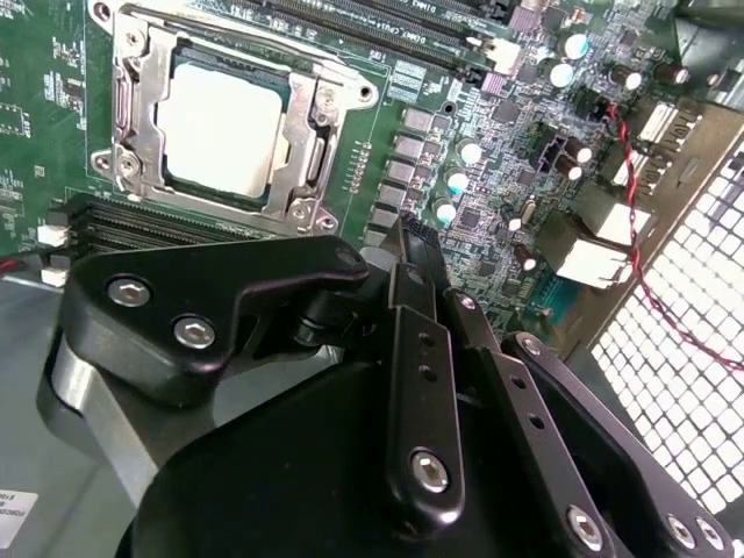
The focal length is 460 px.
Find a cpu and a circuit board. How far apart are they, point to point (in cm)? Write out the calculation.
Cpu: pixel (222, 127), depth: about 16.9 cm
Circuit board: pixel (41, 83), depth: about 16.9 cm
Offset in the image plane: about 7.0 cm
Depth offset = 16.9 - 16.9 = 0.0 cm
Total distance = sqrt(offset in the image plane^2 + depth offset^2) = sqrt(7.0^2 + 0.0^2) = 7.0 cm
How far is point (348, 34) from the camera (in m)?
0.16
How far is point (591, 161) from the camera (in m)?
0.18
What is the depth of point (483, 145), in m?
0.18
